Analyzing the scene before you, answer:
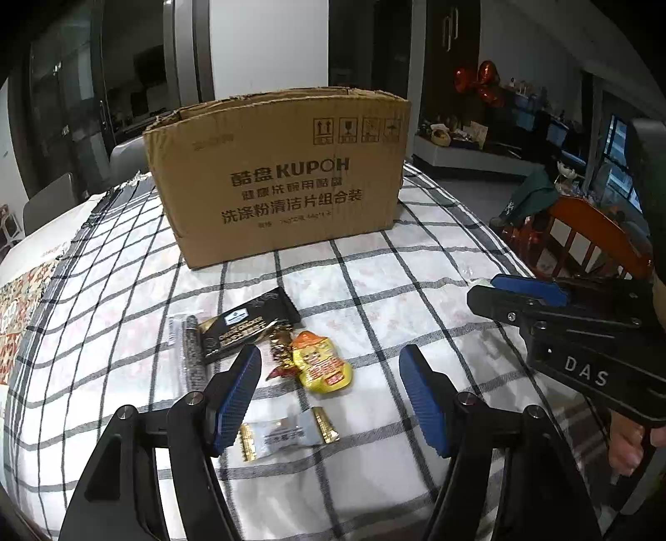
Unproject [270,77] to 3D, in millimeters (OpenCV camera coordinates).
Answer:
(-302, -1038, 955)

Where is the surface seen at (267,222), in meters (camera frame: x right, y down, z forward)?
(-0.059, -0.058, 0.231)

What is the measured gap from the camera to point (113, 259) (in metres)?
0.262

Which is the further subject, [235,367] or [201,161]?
[201,161]

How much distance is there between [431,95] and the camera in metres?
1.788

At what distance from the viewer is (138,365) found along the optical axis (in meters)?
0.164

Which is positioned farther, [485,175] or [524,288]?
[485,175]

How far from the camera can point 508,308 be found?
0.110m

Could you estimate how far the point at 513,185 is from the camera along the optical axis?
7.703ft

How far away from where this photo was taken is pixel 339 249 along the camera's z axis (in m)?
0.265

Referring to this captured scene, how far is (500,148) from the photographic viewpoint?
6.869 ft

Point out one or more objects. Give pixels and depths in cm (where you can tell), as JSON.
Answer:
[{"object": "checked tablecloth", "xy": [416, 299], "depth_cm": 21.8}, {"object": "black cracker packet", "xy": [249, 324], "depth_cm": 18.3}, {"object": "yellow pouch", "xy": [322, 366], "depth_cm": 15.7}, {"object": "open-topped cardboard box", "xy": [279, 179], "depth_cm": 20.3}, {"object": "small white-and-gold sweet", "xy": [287, 435], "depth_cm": 13.2}, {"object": "wooden chair", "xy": [591, 237]}]

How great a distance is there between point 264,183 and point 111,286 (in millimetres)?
230

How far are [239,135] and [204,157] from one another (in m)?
0.032

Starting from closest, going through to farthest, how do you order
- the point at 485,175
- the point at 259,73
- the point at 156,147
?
the point at 156,147
the point at 259,73
the point at 485,175

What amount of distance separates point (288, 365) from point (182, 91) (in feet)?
5.330

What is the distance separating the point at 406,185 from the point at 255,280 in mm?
289

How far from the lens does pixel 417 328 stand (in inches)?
7.75
